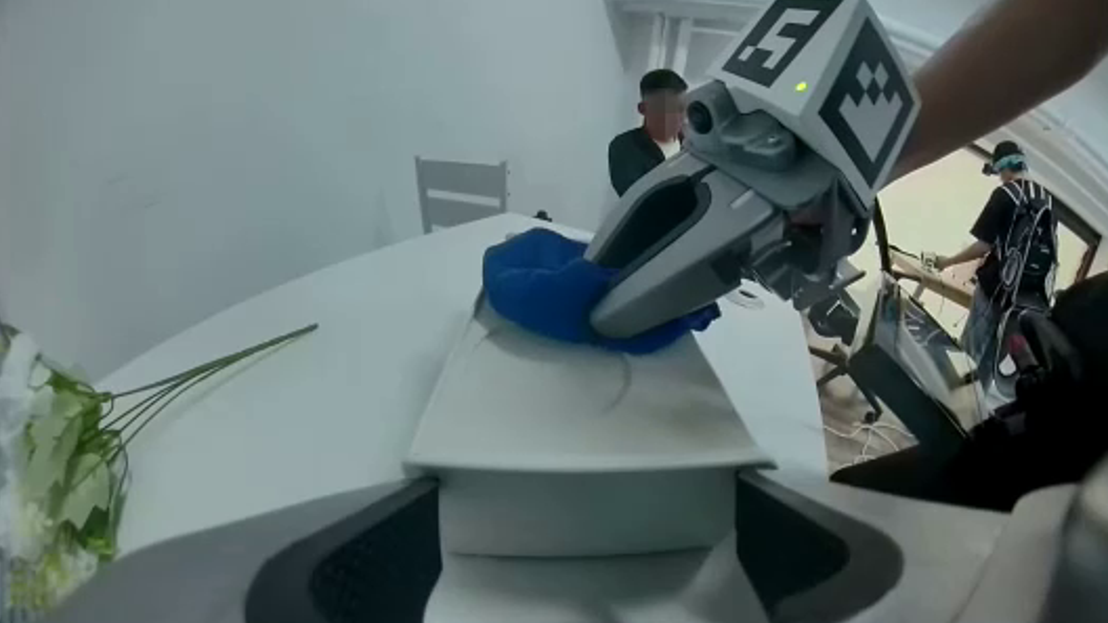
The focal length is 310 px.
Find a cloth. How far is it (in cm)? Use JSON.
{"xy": [542, 284], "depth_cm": 16.0}
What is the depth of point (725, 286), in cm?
14.0
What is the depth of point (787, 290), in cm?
17.3
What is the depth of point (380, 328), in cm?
28.2
